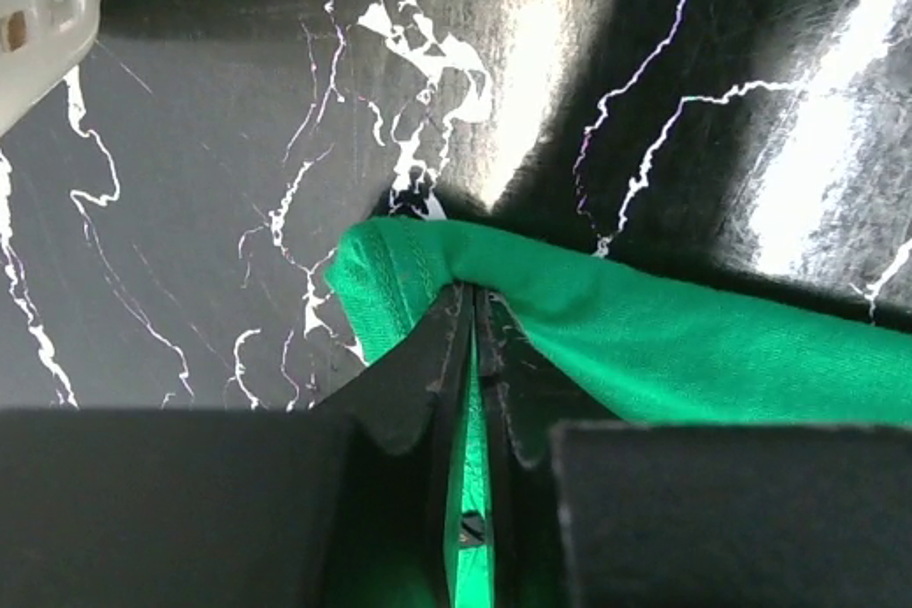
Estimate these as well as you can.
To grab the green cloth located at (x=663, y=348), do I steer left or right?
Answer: right
